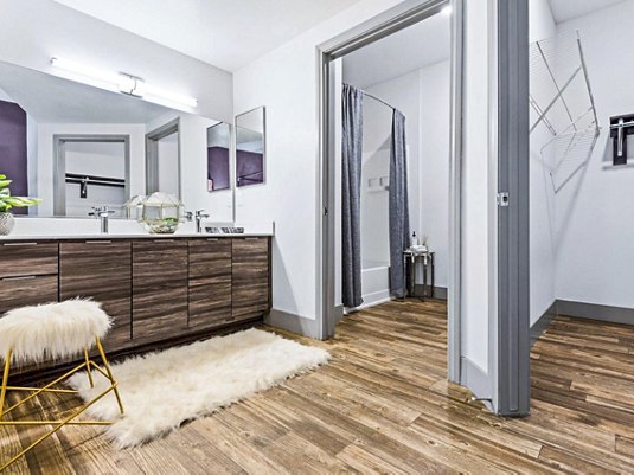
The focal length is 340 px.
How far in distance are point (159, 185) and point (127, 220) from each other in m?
0.37

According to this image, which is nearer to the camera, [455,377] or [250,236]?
[455,377]

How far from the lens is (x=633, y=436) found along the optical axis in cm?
132

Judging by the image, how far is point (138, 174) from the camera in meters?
2.52

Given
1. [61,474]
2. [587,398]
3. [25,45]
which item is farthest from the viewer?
[25,45]

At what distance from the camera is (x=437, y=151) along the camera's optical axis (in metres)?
3.90

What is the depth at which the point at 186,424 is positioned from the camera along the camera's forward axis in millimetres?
1372

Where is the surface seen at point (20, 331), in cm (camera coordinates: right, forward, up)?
(-101, 114, -32)

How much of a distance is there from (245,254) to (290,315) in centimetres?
60

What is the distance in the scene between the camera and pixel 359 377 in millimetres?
1835

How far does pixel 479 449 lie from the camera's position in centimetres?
123

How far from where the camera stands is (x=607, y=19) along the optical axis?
2.94m

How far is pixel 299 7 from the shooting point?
2.29m

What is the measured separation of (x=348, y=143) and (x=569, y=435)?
2569mm

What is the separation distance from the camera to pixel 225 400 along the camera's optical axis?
1.54 meters

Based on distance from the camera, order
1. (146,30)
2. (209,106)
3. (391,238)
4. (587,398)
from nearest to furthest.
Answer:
(587,398) → (146,30) → (209,106) → (391,238)

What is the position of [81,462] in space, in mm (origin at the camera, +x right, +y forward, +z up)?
(-797, 1132, -760)

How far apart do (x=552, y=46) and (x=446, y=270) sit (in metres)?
2.24

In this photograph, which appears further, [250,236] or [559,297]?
[559,297]

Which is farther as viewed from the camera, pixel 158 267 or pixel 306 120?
pixel 306 120

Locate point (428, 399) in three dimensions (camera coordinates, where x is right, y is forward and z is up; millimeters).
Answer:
(513, 1597, -750)

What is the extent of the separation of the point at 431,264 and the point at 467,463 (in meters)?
2.90

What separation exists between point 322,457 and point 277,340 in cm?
123
